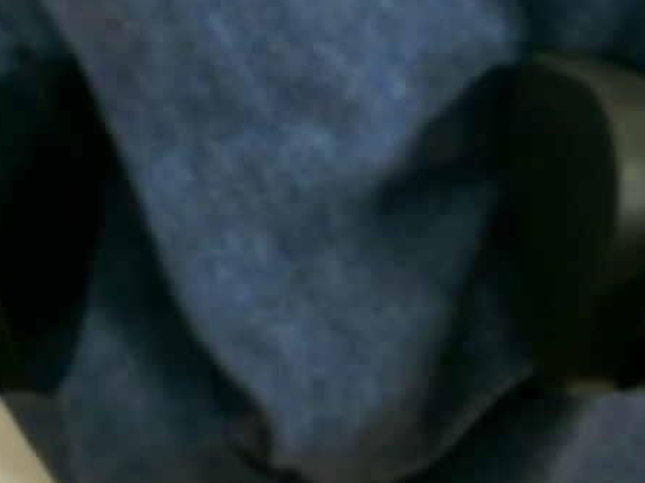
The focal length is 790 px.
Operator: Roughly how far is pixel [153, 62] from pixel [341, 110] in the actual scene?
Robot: 2.2 centimetres
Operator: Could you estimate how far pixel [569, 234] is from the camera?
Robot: 8.1 centimetres
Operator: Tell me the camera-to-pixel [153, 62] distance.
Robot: 8.6 centimetres
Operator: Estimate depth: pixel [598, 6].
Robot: 8.8 centimetres
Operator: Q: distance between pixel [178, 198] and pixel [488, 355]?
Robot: 4.2 centimetres
